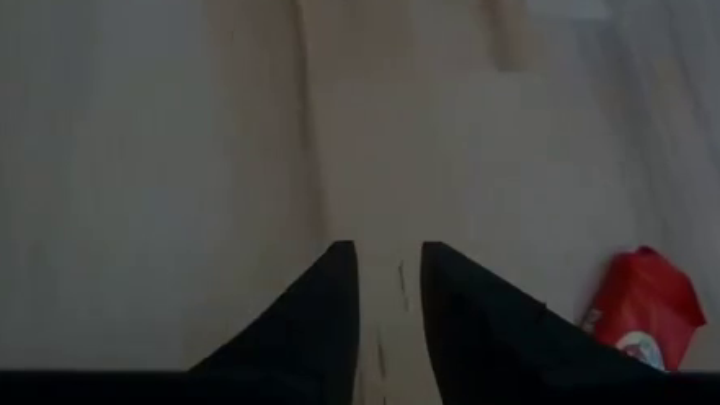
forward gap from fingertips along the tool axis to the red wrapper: 43 mm.
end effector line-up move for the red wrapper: Right: 83 mm, then down: 45 mm.
